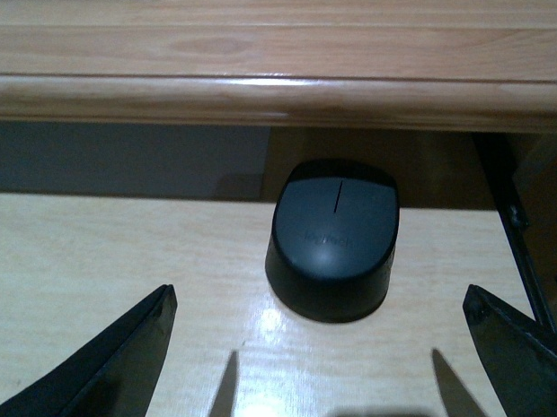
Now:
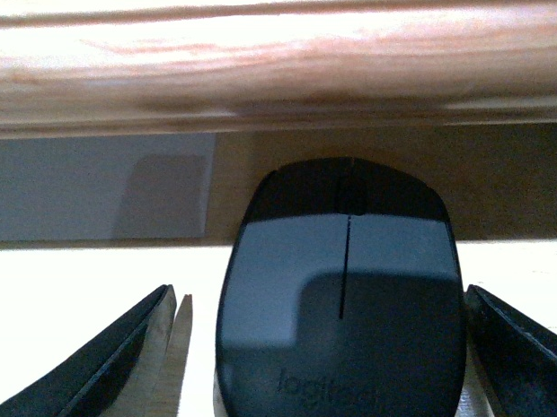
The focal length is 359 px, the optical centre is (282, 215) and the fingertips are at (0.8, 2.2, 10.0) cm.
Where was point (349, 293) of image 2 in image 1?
[339, 205]
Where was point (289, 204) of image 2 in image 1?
[310, 173]
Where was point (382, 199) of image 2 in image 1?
[361, 174]
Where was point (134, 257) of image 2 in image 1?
[222, 206]
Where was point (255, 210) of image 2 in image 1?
[292, 177]
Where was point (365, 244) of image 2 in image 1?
[349, 189]
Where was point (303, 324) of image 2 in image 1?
[316, 216]
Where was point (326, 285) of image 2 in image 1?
[328, 202]
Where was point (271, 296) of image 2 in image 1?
[301, 206]
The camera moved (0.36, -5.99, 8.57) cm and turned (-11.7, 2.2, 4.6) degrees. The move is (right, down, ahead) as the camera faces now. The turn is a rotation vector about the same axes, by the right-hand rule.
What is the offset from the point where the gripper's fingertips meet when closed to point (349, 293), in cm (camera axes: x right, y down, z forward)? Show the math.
In image 1: (339, 205)
Lens distortion: small
Without the rotation = (339, 205) rotated by (11.7, -2.2, -4.6) degrees = (322, 126)
Parallax in y = 126 - 293 = -167 px
Pixels from centre = 126 - 215 = -89 px
Depth = (focal length × move down - pixels from centre × move ahead) / parallax = (359 × (-5.99) - (-89) × 8.57) / (-167) = (-2150.41 - (-762.73)) / (-167) = -1387.68 / (-167) = 8.3 cm
Right of the camera = (x - centre x) × depth / focal length = (349 - 282) × 8.3 / 359 = 1.5 cm
Down from the camera = (y - centre y) × depth / focal length = (293 - 215) × 8.3 / 359 = 1.8 cm
From the fingertips = (right, down, depth) - fingertips = (1.5, 1.8, 8.3) - (0.8, 2.2, 10.0) = (0.7, -0.4, -1.7) cm
Between the fingers? maybe
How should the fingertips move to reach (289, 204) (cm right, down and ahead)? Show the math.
In image 1: (310, 173)
Lens distortion: small
Without the rotation = (310, 173) rotated by (11.7, -2.2, -4.6) degrees = (290, 94)
Parallax in y = 94 - 204 = -110 px
Pixels from centre = 94 - 215 = -121 px
Depth = (focal length × move down - pixels from centre × move ahead) / parallax = (359 × (-5.99) - (-121) × 8.57) / (-110) = (-2150.41 - (-1036.97)) / (-110) = -1113.44 / (-110) = 10.1 cm
Right of the camera = (x - centre x) × depth / focal length = (289 - 282) × 10.1 / 359 = 0.2 cm
Down from the camera = (y - centre y) × depth / focal length = (204 - 215) × 10.1 / 359 = -0.3 cm
From the fingertips = (right, down, depth) - fingertips = (0.2, -0.3, 10.1) - (0.8, 2.2, 10.0) = (-0.6, -2.5, 0.1) cm
Between the fingers? no
